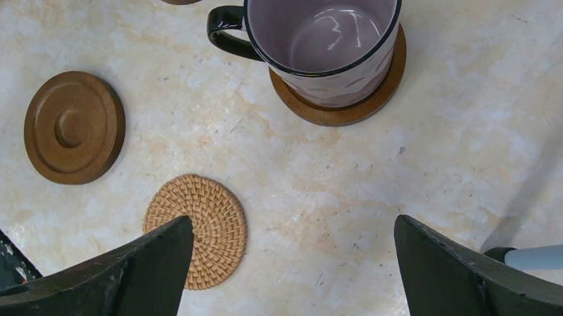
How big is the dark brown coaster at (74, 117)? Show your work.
Physical size ≈ 10.7 cm
Opposite edges: (74, 72), (74, 184)
Size in pixels = 184 − 72 = 112 px
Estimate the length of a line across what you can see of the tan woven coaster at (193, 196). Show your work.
Physical size ≈ 9.9 cm
Opposite edges: (166, 183), (232, 272)
Size in pixels = √((232 − 166)² + (272 − 183)²) = 111 px
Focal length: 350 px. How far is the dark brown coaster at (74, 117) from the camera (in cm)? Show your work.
Distance from the camera = focal length × physical size ÷ size in pixels = 350 × 10.7 ÷ 112 = 33.4 cm
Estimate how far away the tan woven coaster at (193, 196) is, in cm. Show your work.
Distance from the camera = focal length × physical size ÷ size in pixels = 350 × 9.9 ÷ 111 = 31.2 cm
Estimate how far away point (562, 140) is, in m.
0.25
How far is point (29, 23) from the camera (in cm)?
36.5
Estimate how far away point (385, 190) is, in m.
0.28
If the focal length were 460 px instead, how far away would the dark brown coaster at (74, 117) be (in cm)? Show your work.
Distance from the camera = focal length × physical size ÷ size in pixels = 460 × 10.7 ÷ 112 = 43.9 cm
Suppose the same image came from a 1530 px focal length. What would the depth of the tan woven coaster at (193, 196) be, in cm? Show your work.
Distance from the camera = focal length × physical size ÷ size in pixels = 1530 × 9.9 ÷ 111 = 136.5 cm
